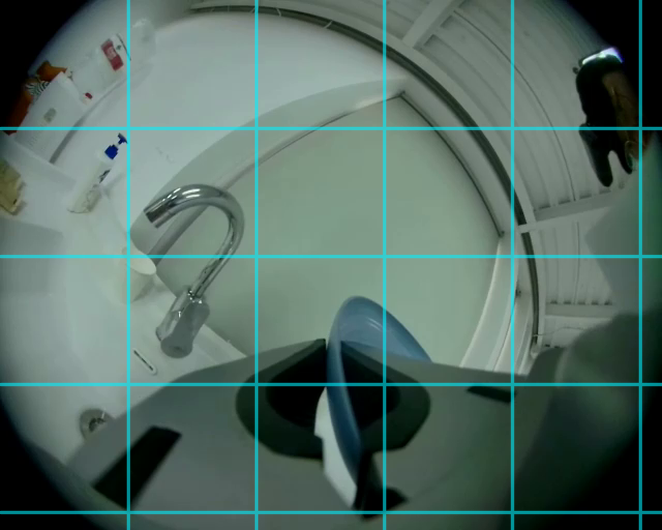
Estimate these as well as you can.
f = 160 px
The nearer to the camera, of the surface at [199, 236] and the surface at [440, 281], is the surface at [199, 236].
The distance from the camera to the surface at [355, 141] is 56.8 centimeters.
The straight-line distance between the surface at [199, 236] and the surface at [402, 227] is 73.1 centimeters.
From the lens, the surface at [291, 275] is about 45.7 centimeters away.
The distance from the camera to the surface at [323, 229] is 49.7 centimeters.
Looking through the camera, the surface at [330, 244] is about 50.1 centimeters away.
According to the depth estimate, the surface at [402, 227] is 60.7 centimeters from the camera.
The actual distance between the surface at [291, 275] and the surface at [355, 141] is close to 62.6 centimeters.
